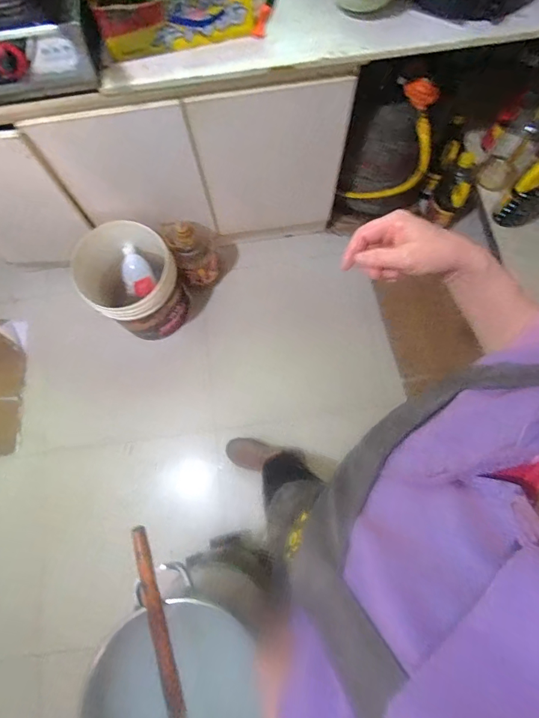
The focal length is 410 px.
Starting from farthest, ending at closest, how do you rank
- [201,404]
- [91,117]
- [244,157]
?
[201,404], [244,157], [91,117]

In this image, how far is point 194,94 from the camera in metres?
0.897

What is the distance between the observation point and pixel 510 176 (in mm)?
1268

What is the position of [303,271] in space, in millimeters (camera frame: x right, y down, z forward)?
(126, -337, 1540)

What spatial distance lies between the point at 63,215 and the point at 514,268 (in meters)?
1.453

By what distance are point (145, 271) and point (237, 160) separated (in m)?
0.460

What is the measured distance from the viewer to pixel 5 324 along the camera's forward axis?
150.6 cm

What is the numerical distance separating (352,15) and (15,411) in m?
1.549

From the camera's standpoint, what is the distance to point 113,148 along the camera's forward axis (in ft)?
3.333

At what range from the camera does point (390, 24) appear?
2.745 feet

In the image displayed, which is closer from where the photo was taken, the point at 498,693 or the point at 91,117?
the point at 498,693

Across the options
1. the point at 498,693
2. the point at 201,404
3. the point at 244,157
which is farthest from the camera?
the point at 201,404

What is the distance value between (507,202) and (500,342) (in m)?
1.041

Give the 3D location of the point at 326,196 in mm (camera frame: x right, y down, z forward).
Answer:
(190, -554, 1366)

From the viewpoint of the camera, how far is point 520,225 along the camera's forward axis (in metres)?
1.318

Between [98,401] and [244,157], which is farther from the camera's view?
[98,401]

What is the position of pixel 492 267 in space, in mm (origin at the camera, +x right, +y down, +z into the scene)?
(228, -95, 421)

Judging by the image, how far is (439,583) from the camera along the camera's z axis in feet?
0.618

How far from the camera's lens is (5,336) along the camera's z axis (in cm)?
148.8

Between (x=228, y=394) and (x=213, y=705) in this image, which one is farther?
(x=228, y=394)

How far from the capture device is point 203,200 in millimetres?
1301

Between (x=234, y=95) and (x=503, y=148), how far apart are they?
886mm

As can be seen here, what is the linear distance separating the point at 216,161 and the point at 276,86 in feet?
1.011
